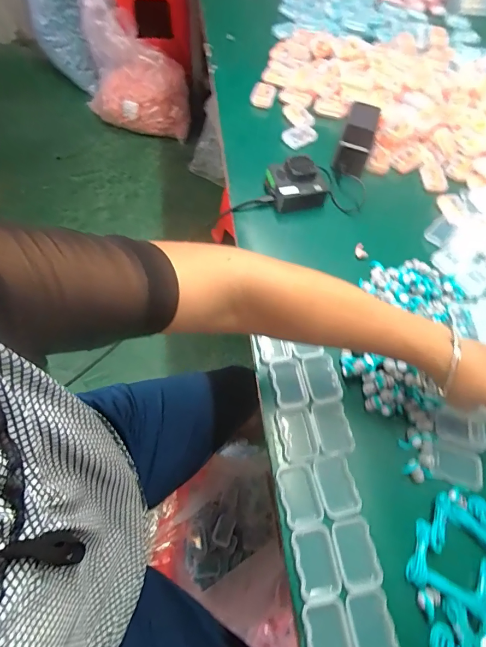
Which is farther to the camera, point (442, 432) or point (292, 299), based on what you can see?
point (442, 432)

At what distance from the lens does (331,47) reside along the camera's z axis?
76.3 cm

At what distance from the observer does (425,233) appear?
21.78 inches

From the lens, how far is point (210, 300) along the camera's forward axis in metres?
0.277

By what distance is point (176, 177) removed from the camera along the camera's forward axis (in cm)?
166.3

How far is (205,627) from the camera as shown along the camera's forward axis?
48.5 centimetres

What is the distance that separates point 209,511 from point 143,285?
69.6cm

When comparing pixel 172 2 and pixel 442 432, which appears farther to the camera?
pixel 172 2

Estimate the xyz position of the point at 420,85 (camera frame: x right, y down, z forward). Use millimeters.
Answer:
(332, -446, 688)

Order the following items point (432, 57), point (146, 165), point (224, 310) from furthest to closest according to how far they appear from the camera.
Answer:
point (146, 165)
point (432, 57)
point (224, 310)

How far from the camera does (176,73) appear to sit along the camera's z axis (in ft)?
5.646

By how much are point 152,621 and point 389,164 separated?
2.472ft

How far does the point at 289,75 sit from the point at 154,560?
865 millimetres

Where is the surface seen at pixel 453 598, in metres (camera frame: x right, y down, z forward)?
(0.189, 0.247, 0.330)

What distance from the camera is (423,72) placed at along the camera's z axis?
0.705m

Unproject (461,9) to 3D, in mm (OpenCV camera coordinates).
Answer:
(545, -785, 916)

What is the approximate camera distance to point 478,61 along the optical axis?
29.99 inches

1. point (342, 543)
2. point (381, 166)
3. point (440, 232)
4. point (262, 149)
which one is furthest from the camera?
point (262, 149)

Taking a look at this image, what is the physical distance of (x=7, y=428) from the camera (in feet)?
0.787

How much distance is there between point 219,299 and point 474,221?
483 millimetres

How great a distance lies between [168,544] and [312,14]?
1.131 m

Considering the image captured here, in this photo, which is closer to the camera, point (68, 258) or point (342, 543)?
point (68, 258)

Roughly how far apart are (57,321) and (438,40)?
939mm
